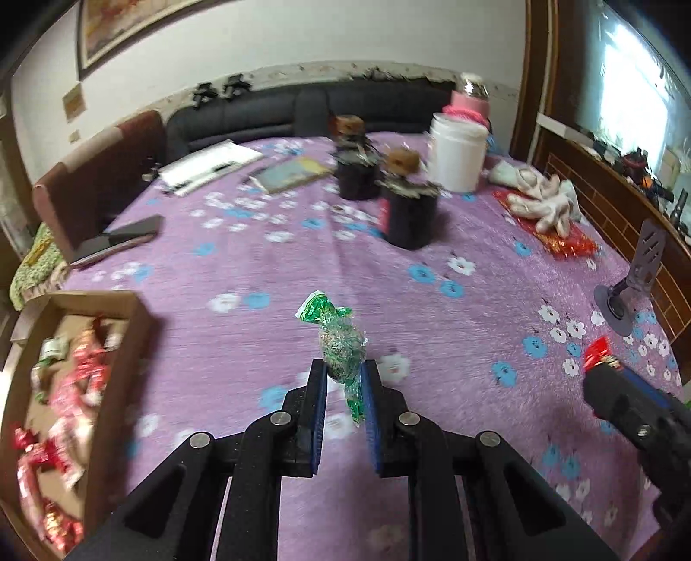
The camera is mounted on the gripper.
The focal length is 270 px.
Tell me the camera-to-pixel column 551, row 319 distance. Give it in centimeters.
19.9
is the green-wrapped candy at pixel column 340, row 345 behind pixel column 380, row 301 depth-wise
Nope.
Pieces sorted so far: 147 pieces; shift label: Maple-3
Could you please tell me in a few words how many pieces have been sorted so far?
147 pieces
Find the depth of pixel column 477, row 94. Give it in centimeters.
30.4
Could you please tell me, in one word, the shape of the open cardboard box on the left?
Rectangular
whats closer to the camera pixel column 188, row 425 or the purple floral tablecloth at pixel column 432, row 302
pixel column 188, row 425
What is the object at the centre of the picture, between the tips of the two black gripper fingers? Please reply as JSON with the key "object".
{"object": "wrapped candy"}
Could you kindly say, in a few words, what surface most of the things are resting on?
A table with a purple floral cloth
